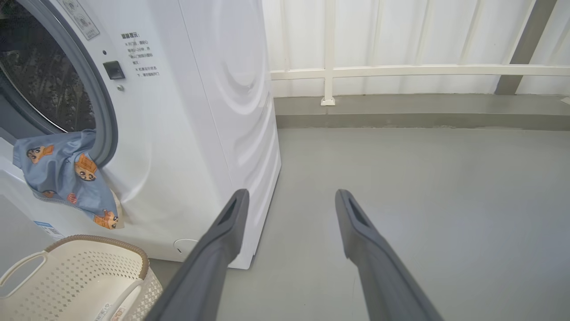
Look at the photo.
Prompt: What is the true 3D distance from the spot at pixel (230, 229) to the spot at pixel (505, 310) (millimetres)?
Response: About 572 millimetres.

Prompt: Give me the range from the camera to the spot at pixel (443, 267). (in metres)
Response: Maybe 0.45 metres.

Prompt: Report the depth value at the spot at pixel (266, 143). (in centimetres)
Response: Close to 59 centimetres.

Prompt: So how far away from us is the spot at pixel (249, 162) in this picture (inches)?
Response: It's 18 inches away.

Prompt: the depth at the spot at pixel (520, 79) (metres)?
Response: 0.99 metres from the camera.

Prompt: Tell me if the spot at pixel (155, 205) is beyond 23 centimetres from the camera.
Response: yes

